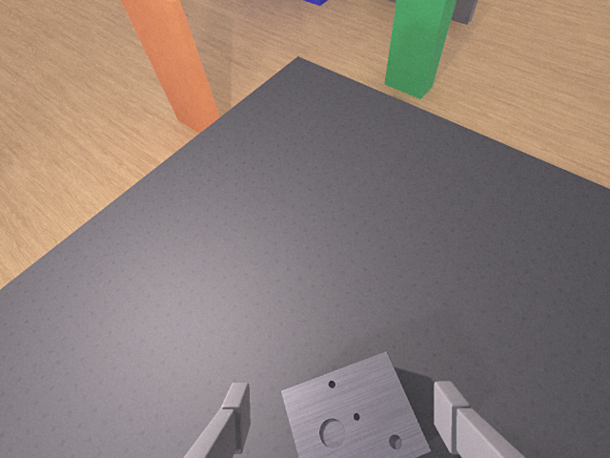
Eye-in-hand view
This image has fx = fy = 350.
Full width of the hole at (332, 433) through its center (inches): 1.0 inches
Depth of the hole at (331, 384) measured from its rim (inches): 0.3 inches
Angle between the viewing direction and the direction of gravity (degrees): 32°
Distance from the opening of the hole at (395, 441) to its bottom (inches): 0.3 inches
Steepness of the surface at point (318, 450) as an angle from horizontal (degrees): 0°
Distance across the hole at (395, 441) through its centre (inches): 0.5 inches
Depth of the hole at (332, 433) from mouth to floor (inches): 0.2 inches
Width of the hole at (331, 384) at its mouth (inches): 0.3 inches
